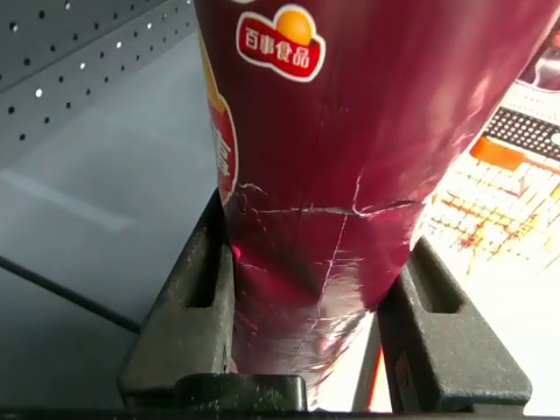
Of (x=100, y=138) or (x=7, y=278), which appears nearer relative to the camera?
(x=7, y=278)

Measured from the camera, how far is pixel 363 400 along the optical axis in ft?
0.689

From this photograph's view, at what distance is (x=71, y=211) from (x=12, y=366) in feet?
0.346

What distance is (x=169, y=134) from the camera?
33.0 cm

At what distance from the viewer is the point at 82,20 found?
0.289 m

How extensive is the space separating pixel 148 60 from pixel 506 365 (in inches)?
15.46

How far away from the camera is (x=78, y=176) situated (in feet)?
0.926

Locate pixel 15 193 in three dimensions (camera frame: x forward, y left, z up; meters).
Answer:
(0.262, 0.186, 0.012)

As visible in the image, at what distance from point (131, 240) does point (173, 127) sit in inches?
4.71

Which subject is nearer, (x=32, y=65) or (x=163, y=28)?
(x=32, y=65)

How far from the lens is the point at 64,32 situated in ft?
0.911

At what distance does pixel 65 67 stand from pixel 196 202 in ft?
0.477

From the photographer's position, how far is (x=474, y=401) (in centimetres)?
6.9

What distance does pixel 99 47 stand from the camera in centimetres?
31.3

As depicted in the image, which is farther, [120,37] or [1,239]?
[120,37]

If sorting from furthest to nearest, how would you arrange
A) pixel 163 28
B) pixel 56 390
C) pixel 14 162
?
pixel 163 28 → pixel 14 162 → pixel 56 390

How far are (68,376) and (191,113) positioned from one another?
23.6cm

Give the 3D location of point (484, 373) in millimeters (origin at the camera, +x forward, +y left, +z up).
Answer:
(72, -38, -31)

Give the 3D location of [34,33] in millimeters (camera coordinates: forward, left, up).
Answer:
(255, 168, 121)

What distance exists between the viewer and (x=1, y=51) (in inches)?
9.39

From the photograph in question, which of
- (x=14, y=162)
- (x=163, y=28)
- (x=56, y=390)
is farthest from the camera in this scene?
(x=163, y=28)

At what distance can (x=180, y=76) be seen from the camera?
380 mm
